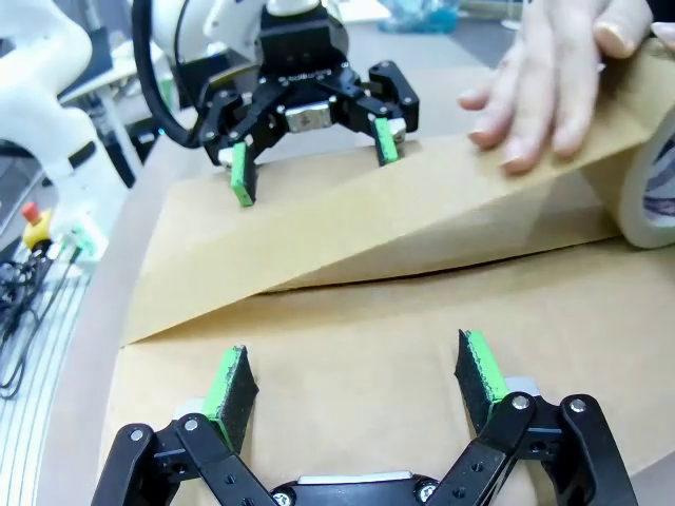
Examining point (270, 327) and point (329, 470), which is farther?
point (270, 327)

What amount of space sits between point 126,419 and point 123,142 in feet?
5.814

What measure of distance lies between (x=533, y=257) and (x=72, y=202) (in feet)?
2.121

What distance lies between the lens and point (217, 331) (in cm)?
18.0

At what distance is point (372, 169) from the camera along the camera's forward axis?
250 mm

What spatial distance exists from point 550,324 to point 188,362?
0.169m

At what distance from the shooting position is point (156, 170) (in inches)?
19.48

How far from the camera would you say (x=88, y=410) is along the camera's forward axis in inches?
10.35

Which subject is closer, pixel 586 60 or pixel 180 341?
pixel 586 60

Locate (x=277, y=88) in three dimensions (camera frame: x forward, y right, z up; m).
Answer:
(0.250, -0.043, 0.122)

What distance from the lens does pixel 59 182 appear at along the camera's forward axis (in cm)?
49.9

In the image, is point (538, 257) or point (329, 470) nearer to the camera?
point (329, 470)

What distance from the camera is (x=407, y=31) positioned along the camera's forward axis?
325.6 cm

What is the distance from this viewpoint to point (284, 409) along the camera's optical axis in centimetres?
14.7

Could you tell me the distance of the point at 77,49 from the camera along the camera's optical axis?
435 millimetres

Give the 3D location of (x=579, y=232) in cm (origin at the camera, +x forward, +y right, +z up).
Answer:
(18.9, 13.7, 1.7)

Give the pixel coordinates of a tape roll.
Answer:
(654, 179)

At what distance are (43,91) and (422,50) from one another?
10.815 ft
